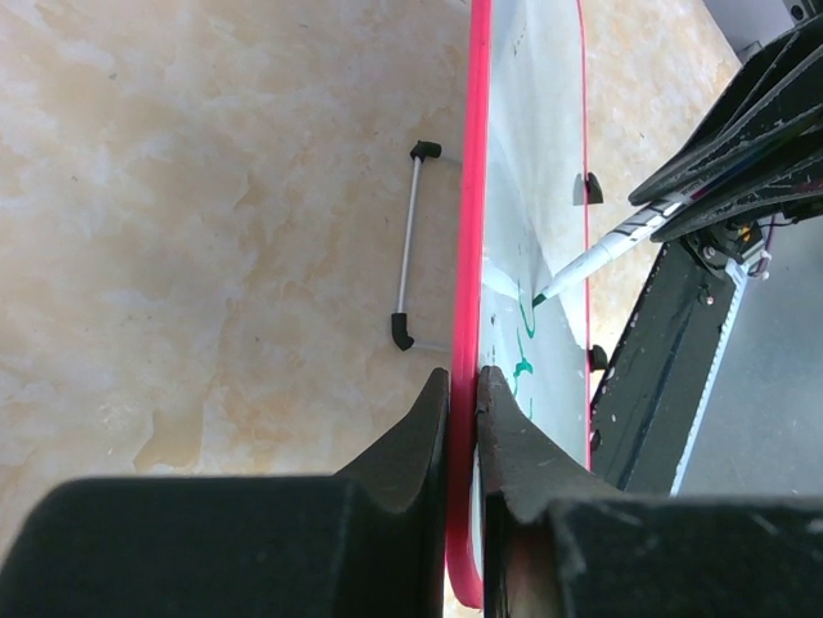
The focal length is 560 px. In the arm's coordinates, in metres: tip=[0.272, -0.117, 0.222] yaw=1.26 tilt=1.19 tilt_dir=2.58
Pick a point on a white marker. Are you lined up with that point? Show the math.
White marker: pixel (647, 219)
Going straight down, the gripper lands at: (274, 418)
Offset right in the image ~ 0.083 m
Offset up in the image ~ 0.066 m
Image right, in the arm's axes = (cos(yaw), sin(yaw)) = (cos(1.26), sin(1.26)) = (0.306, 0.952)
Image up, in the arm's axes = (-sin(yaw), cos(yaw)) = (-0.952, 0.306)
Move = offset right * image right + offset up * image up = 0.083 * (0.306, 0.952) + 0.066 * (-0.952, 0.306) = (-0.037, 0.099) m
Target = tip + move = (0.272, -0.117) + (-0.037, 0.099) = (0.235, -0.018) m
Length of the move = sqrt((-0.037)**2 + 0.099**2) = 0.106 m
Lined up (within 0.02 m)? 0.106 >= 0.02, so no
